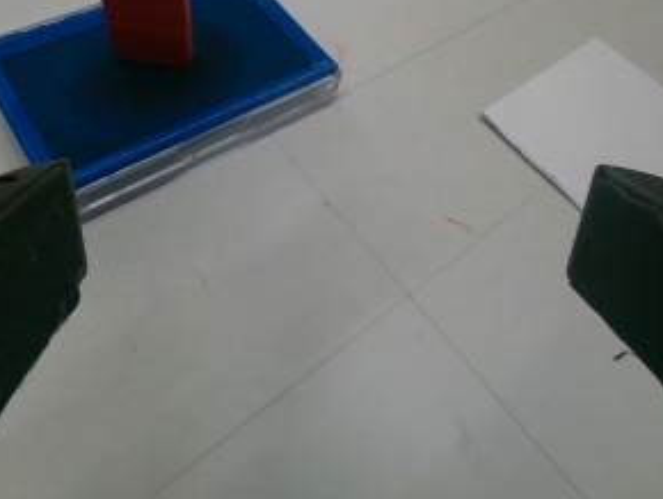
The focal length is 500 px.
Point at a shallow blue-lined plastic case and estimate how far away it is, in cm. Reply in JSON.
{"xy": [136, 120], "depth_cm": 19.7}
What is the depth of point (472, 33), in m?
0.267
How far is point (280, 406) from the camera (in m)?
0.165
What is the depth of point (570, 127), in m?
0.241
